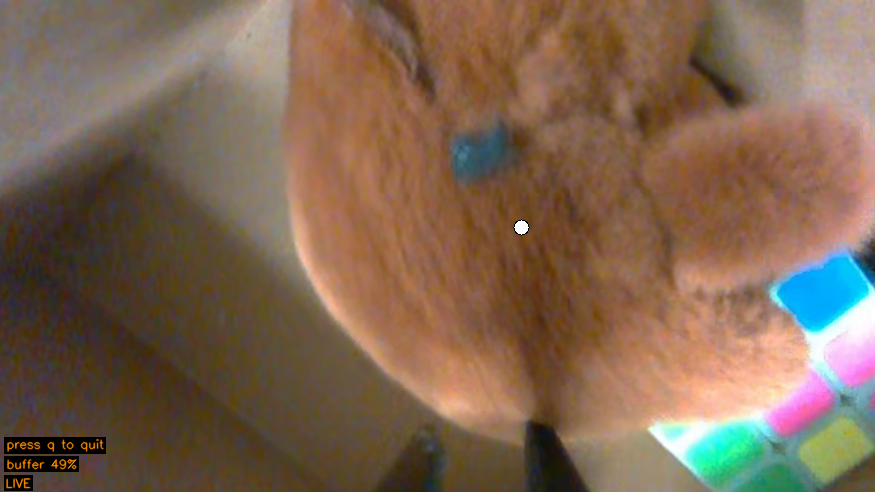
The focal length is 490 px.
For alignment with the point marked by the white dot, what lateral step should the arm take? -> 0.008 meters right.
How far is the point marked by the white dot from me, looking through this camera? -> 0.076 meters.
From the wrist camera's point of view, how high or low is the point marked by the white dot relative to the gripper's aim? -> 0.045 meters up.
